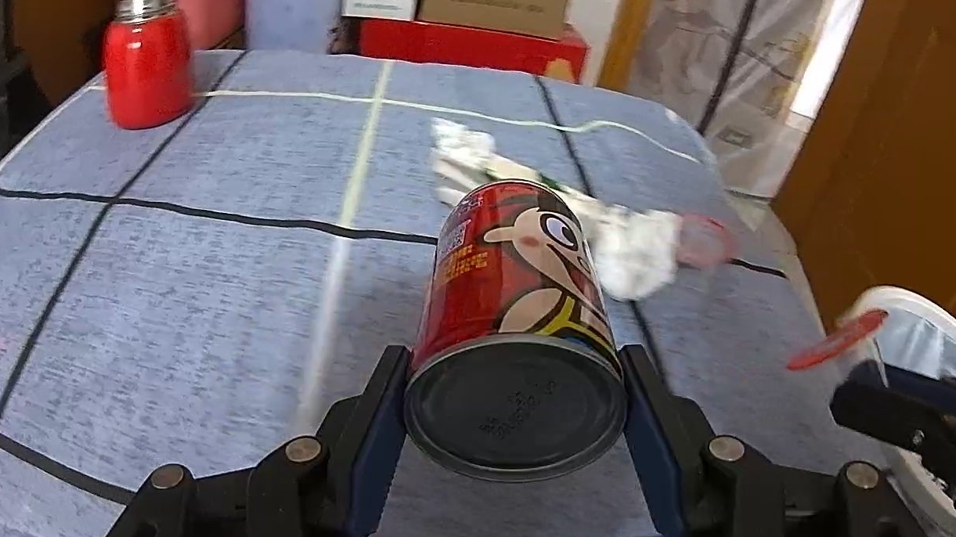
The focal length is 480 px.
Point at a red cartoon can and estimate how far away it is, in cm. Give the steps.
Position in the image: (515, 391)
Edges: (424, 316), (614, 347)
Apparent size = √((614 − 424)² + (347 − 316)²) = 193 px
Physical size ≈ 4.4 cm
Depth = focal length × physical size / apparent size = 480 × 4.4 / 193 = 10.9 cm
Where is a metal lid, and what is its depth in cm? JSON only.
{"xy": [146, 5], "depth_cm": 25.5}
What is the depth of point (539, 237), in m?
0.126
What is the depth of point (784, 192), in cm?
146.8
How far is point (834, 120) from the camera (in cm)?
123.2
